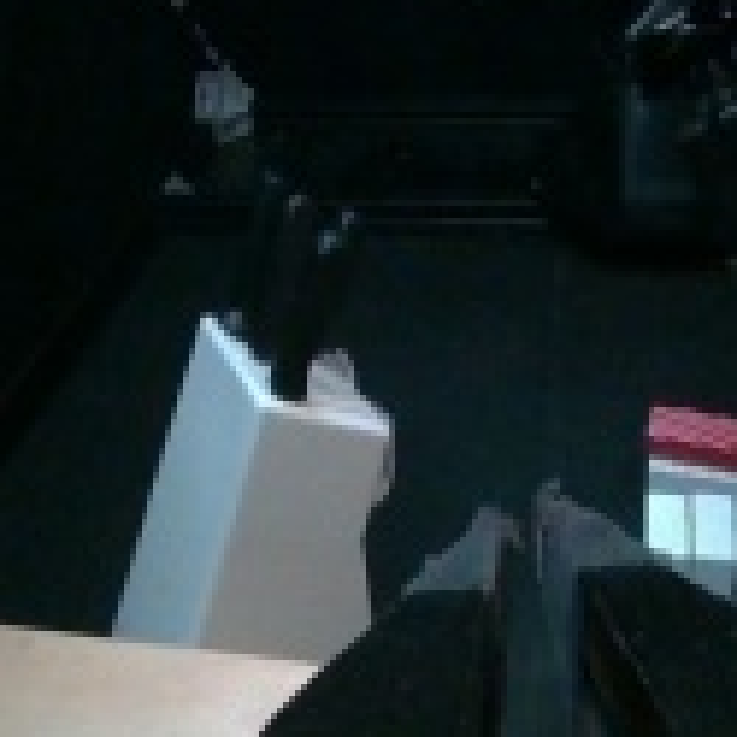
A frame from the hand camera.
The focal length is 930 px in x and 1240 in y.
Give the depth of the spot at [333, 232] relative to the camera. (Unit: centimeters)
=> 35.5 cm
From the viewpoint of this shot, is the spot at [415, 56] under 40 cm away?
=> no
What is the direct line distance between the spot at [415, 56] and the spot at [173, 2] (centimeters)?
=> 21.3 cm
